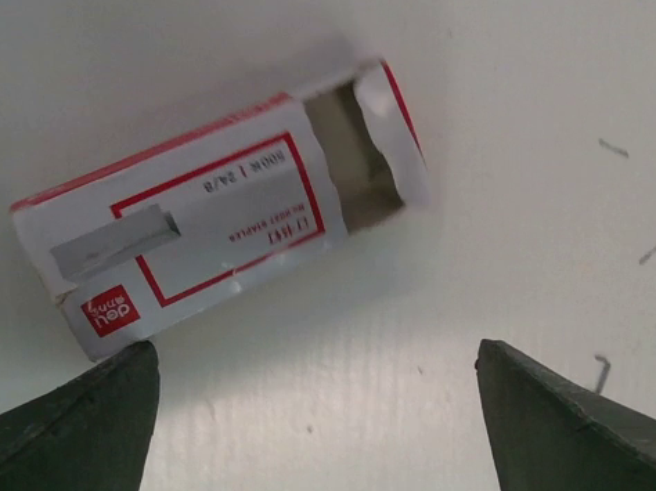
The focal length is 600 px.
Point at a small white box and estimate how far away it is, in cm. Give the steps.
Position in the image: (164, 233)
Opposite edges: (46, 285), (413, 134)
Apparent span = √((413 − 46)² + (285 − 134)²) = 397 px
Actual span ≈ 9.4 cm
Depth = focal length × actual span ÷ apparent span = 600 × 9.4 ÷ 397 = 14.2 cm
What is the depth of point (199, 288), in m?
0.14
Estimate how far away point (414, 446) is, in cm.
18.5
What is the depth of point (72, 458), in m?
0.10
